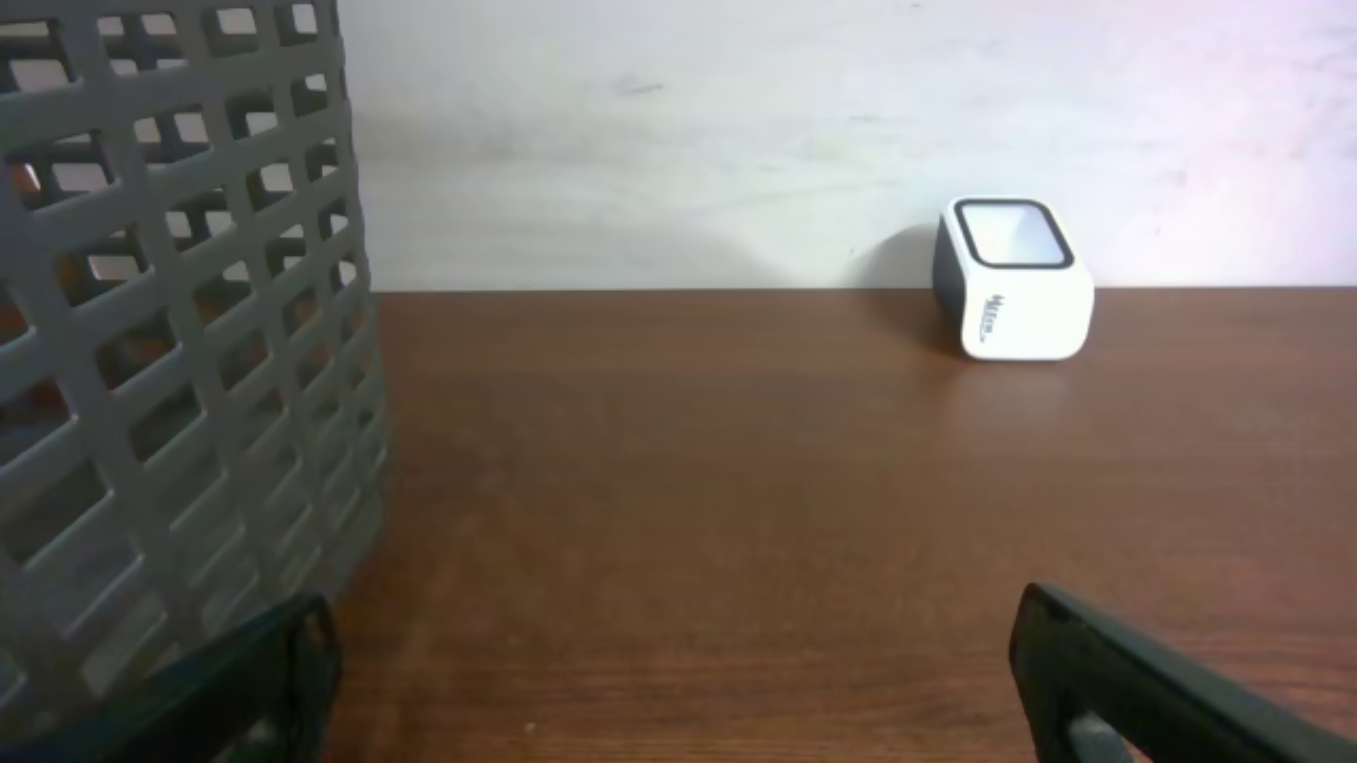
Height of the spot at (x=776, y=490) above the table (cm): 0
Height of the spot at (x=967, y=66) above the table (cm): 19
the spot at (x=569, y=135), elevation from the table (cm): 14
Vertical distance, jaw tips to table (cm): 17
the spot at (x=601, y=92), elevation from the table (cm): 17
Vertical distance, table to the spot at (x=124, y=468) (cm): 14
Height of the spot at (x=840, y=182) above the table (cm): 9
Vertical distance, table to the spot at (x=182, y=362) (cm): 16
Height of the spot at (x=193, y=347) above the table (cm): 16
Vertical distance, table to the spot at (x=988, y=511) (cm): 0
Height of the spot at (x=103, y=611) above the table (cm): 11
